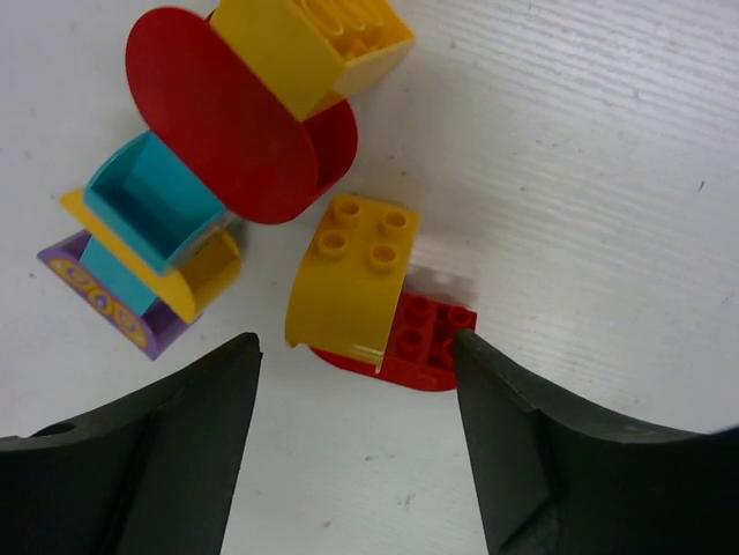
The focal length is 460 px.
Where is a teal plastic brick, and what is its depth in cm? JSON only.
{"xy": [144, 193], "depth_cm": 13.5}
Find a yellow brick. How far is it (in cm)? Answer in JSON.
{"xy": [344, 295], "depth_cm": 13.8}
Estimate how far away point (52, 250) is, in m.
0.178
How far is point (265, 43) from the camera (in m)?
0.105
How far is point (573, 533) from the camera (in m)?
0.066
